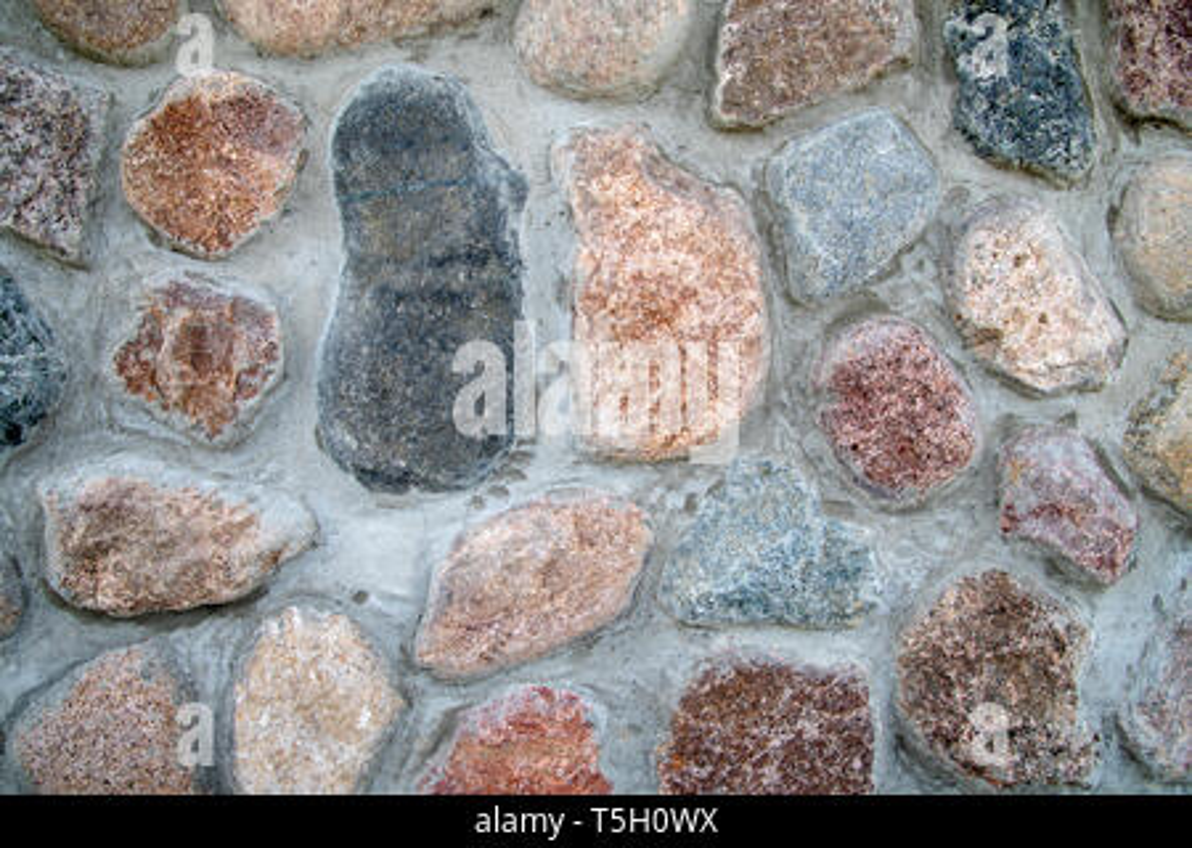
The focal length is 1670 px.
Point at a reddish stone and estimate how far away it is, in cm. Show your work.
Location: (769, 732)
Edge pixels: (660, 748), (872, 724)
Size in pixels = √((872 - 660)² + (748 - 724)²) = 213 px
Actual size ≈ 16.8 cm
Depth = focal length · actual size / size in pixels = 1670 · 16.8 / 213 = 131.7 cm
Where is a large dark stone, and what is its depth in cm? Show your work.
Location: (419, 284)
Edge pixels: (409, 486), (425, 72)
Size in pixels = √((425 - 409)² + (486 - 72)²) = 414 px
Actual size ≈ 31.5 cm
Depth = focal length · actual size / size in pixels = 1670 · 31.5 / 414 = 127.1 cm
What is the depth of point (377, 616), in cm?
130.9
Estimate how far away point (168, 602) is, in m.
1.279
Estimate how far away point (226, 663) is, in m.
1.294
